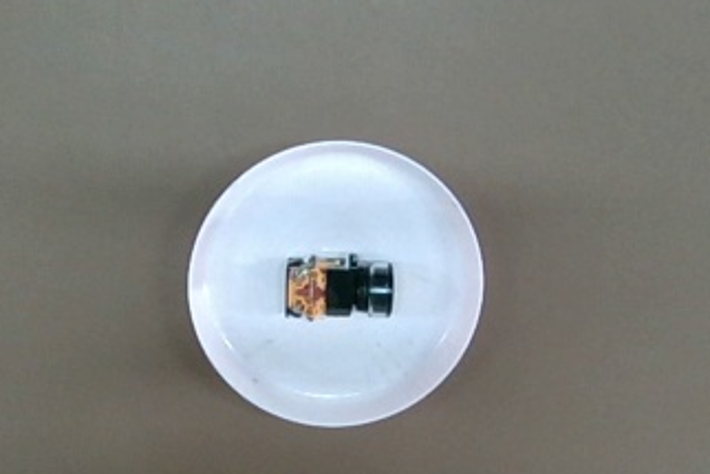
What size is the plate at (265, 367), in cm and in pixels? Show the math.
Physical size ≈ 18.6 cm
Edge pixels: (188, 284), (483, 284)
Apparent size = 483 - 188 = 295 px
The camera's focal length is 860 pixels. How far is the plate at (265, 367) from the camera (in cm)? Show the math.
Depth = focal length · physical size / apparent size = 860 · 18.6 / 295 = 54.2 cm
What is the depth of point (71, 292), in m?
0.543
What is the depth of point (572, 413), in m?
0.586
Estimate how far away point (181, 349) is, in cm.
55.8
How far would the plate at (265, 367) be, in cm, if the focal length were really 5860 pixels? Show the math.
Depth = focal length · physical size / apparent size = 5860 · 18.6 / 295 = 369.5 cm
